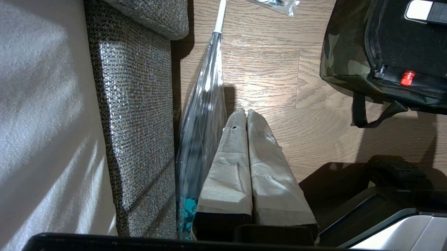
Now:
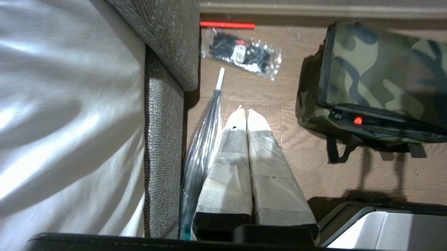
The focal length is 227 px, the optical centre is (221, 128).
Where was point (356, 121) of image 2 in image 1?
[404, 81]
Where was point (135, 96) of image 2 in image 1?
[67, 92]
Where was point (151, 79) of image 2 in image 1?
[101, 44]
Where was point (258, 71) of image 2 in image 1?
[273, 2]
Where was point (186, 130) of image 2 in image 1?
[179, 86]
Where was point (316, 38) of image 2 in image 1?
out of view
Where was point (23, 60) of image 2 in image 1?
out of view
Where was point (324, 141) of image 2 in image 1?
[351, 98]
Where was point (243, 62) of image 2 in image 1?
out of view
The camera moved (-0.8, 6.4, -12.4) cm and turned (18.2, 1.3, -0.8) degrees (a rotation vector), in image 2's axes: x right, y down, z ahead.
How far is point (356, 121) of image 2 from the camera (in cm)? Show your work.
Same point in image 1: (404, 81)
Lens distortion: small
Without the rotation = (404, 81) rotated by (-18.2, -1.3, 0.8) degrees = (394, 157)
Shift in x = 394 - 356 = 38 px
Pixels from centre = 394 - 221 = 173 px
Depth = (focal length * move right - pixels from centre * move ahead) / shift = (227 * (-0.8) - 173 * (-12.4)) / 38 = (-181.6 - (-2145.2)) / 38 = 1963.6 / 38 = 51.7 cm
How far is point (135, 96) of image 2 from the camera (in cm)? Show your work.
Same point in image 1: (67, 92)
Lens distortion: small
Without the rotation = (67, 92) rotated by (-18.2, -1.3, 0.8) degrees = (60, 162)
Shift in x = 60 - 135 = -75 px
Pixels from centre = 60 - 221 = -161 px
Depth = (focal length * move right - pixels from centre * move ahead) / shift = (227 * (-0.8) - (-161) * (-12.4)) / (-75) = (-181.6 - 1996.4) / (-75) = -2178 / (-75) = 29.0 cm
